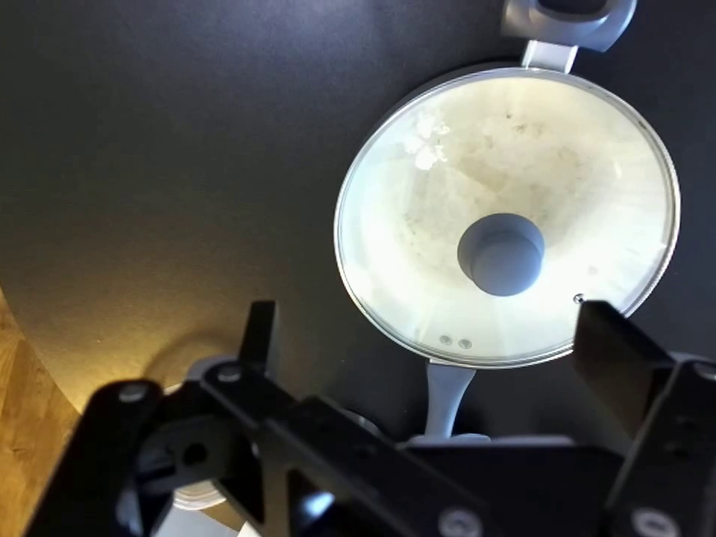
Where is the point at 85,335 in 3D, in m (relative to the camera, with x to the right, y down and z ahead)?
(-0.331, 0.082, 0.646)

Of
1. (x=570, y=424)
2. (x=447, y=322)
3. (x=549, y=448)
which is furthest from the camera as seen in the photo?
(x=570, y=424)

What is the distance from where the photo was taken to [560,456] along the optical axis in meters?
0.097

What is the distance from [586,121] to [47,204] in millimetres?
528

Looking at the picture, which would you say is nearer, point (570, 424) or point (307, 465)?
point (307, 465)

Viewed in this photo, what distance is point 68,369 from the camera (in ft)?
2.223

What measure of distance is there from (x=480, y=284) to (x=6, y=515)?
2573 mm

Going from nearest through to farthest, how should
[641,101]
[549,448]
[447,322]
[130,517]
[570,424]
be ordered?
[130,517] → [549,448] → [641,101] → [447,322] → [570,424]

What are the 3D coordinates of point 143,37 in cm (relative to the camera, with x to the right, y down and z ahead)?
(-18.7, -20.1, 46.7)

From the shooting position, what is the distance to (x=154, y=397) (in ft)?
0.341

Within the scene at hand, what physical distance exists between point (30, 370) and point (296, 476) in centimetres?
200.5

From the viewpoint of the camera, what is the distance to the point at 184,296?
1.976 ft

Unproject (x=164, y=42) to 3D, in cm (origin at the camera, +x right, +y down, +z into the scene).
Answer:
(-16.8, -19.7, 46.7)

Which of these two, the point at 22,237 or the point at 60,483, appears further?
the point at 22,237

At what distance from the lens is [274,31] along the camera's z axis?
0.456 meters

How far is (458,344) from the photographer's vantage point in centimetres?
54.4

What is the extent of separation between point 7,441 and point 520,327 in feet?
6.950

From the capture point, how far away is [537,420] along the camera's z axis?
2.131 feet

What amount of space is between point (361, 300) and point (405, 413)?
0.715 feet

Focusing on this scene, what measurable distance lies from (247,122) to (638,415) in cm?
43.3

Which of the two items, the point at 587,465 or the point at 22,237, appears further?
the point at 22,237

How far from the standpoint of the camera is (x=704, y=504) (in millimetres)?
76

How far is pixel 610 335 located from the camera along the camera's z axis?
0.478 feet
